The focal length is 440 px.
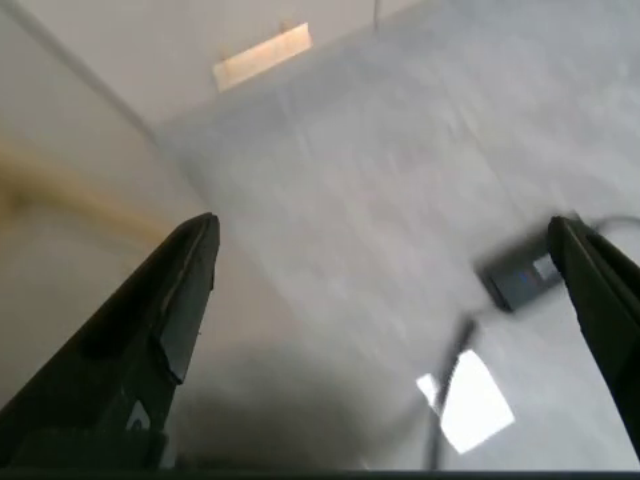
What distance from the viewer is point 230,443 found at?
0.744m

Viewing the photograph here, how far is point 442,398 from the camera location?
0.722 metres

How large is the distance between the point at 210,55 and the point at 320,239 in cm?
34.8

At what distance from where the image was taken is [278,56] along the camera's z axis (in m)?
0.687

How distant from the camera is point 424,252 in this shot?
77.2cm

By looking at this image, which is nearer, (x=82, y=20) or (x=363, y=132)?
(x=82, y=20)

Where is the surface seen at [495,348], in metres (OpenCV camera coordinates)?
(0.301, 0.186, 0.726)

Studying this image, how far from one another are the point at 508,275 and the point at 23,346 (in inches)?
33.73

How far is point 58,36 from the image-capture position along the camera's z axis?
1.590 feet

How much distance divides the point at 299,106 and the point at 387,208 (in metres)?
0.269

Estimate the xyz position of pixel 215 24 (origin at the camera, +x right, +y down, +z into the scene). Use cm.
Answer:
(-13.5, -28.0, 57.4)

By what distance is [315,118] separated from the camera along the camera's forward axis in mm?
850

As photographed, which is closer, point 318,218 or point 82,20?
point 82,20

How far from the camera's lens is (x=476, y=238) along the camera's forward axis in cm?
76.7

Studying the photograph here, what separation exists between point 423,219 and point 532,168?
0.227m

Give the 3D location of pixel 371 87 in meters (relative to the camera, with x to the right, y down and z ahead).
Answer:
(0.102, -0.302, 0.853)

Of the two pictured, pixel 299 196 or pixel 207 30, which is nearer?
pixel 207 30

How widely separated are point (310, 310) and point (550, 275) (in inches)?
16.29

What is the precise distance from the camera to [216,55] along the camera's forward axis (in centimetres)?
62.9

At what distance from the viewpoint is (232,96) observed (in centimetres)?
74.1

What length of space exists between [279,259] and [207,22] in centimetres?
39.6
